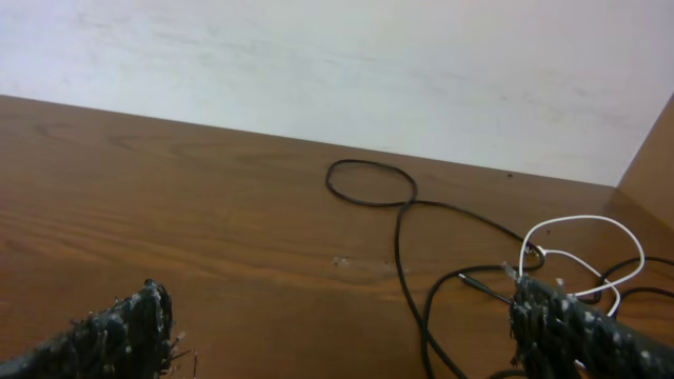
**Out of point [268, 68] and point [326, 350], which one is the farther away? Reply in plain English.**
Between point [268, 68] and point [326, 350], the object deeper in the scene is point [268, 68].

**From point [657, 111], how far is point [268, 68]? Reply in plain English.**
The 3D distance between point [657, 111] and point [268, 68] comes to 0.665 meters.

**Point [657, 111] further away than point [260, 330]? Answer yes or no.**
Yes

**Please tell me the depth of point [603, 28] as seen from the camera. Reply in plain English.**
The picture puts point [603, 28] at a depth of 0.521 meters.

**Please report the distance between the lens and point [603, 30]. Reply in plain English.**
Point [603, 30] appears at a camera distance of 0.522 meters.

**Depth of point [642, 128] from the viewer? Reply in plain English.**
The estimated depth of point [642, 128] from the camera is 0.595 meters.

